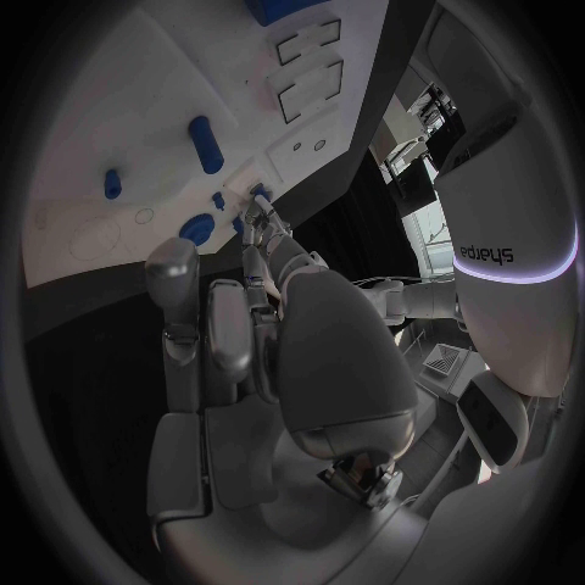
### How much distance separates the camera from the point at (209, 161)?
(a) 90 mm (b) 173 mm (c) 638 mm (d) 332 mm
a

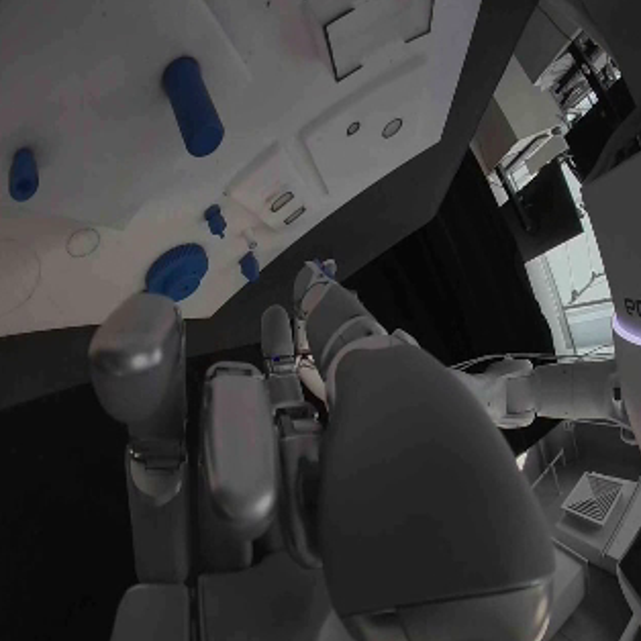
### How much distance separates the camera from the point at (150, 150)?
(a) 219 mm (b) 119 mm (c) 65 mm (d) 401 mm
b

